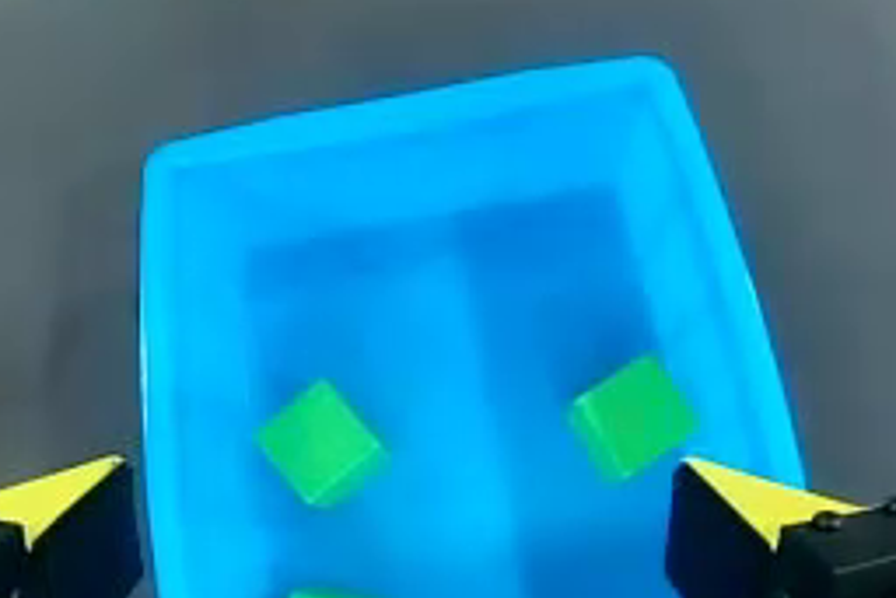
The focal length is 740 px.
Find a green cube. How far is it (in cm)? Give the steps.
Location: (316, 438)
Edge pixels: (288, 408), (356, 488)
Apparent size = sqrt((356 - 288)^2 + (488 - 408)^2) = 105 px
Real size: about 3.3 cm
Depth = focal length * real size / apparent size = 740 * 3.3 / 105 = 23.3 cm
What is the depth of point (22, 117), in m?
0.327
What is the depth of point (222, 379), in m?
0.237
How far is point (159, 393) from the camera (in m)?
0.192
